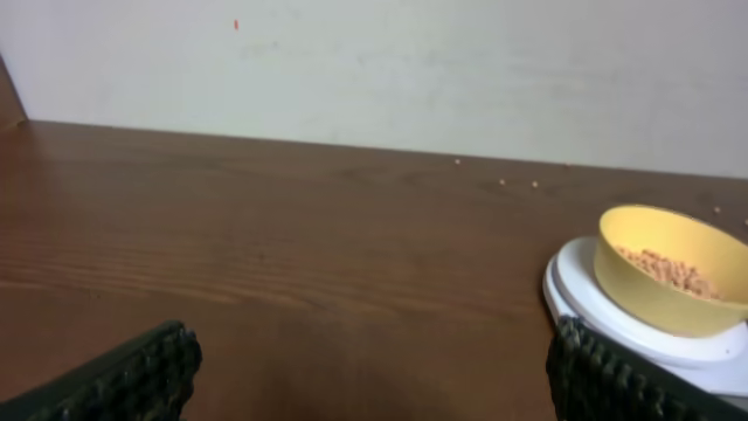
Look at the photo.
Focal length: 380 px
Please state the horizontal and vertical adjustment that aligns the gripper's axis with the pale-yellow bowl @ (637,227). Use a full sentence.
The alignment correction needed for the pale-yellow bowl @ (637,227) in the gripper frame is 235 millimeters to the right and 90 millimeters down.
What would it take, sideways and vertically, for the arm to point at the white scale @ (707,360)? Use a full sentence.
Aligning the claw with the white scale in the end effector's frame takes 231 millimeters to the right and 136 millimeters down.
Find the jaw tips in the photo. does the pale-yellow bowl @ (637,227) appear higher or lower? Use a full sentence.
In the photo, the pale-yellow bowl @ (637,227) appears higher than the jaw tips.
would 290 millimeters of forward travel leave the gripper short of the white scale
nope
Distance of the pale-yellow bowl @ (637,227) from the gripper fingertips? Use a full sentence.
From the fingertips, the distance to the pale-yellow bowl comes to 340 millimeters.
